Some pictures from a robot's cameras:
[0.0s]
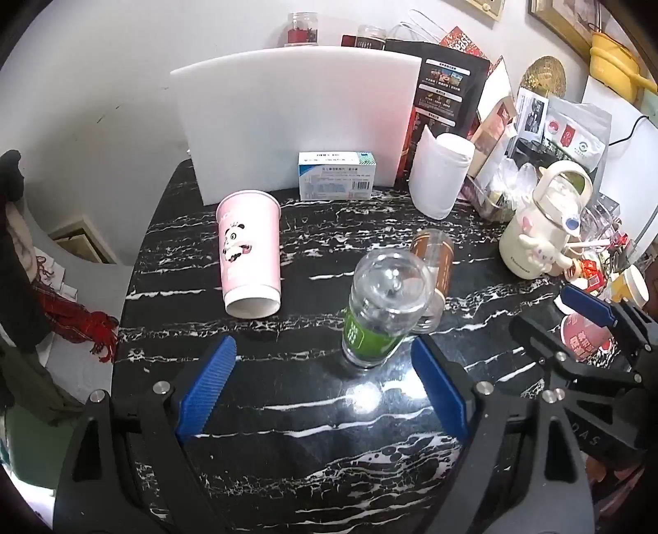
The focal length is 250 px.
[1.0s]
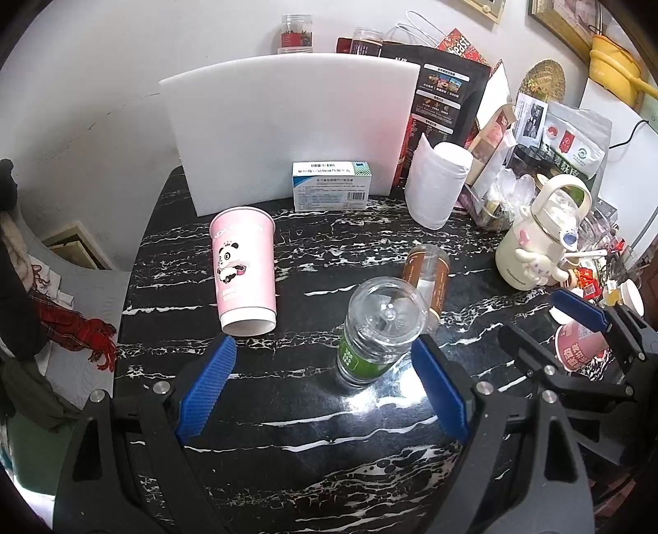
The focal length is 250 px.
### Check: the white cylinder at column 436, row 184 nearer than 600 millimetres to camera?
Yes.

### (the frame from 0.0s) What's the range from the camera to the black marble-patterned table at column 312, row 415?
225 millimetres.

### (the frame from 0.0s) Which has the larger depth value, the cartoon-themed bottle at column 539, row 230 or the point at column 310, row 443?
The cartoon-themed bottle at column 539, row 230.

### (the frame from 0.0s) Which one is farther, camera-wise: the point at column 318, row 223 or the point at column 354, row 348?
The point at column 318, row 223.

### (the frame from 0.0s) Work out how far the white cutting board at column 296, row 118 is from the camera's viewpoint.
338 millimetres.

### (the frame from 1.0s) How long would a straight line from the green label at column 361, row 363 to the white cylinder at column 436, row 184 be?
290 millimetres.

